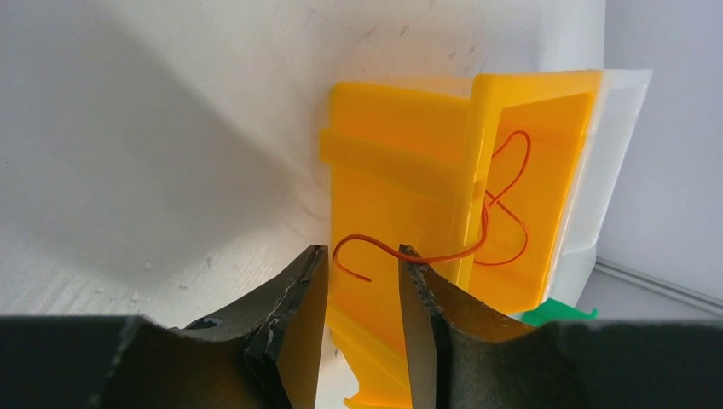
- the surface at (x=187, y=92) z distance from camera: 12.7 cm
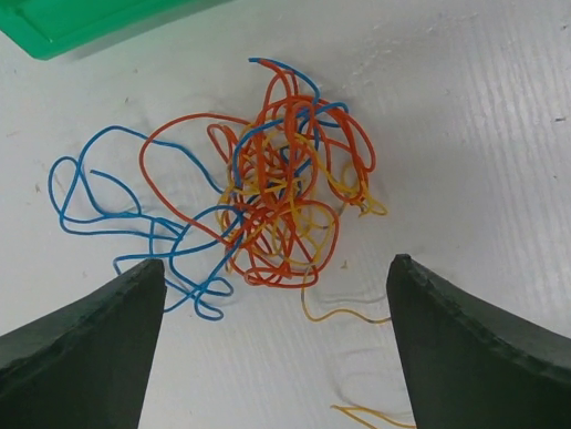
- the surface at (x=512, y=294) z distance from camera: 22.5 cm
